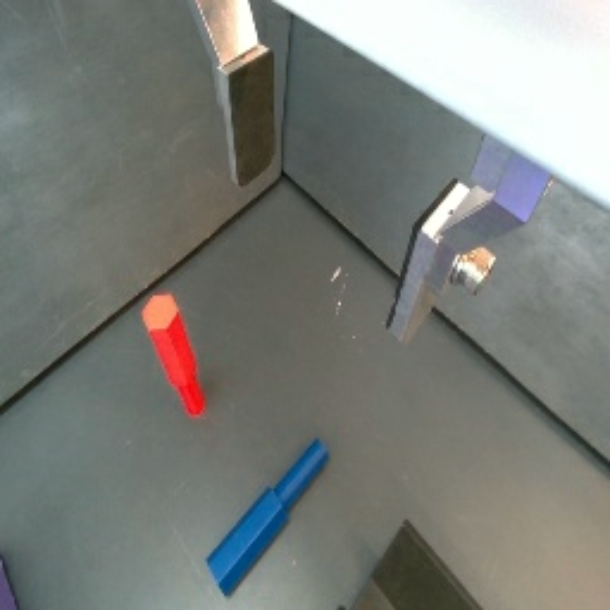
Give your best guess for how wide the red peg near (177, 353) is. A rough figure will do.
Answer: It measures about 2 centimetres.
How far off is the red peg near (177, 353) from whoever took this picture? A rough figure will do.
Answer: I'd estimate 24 centimetres.
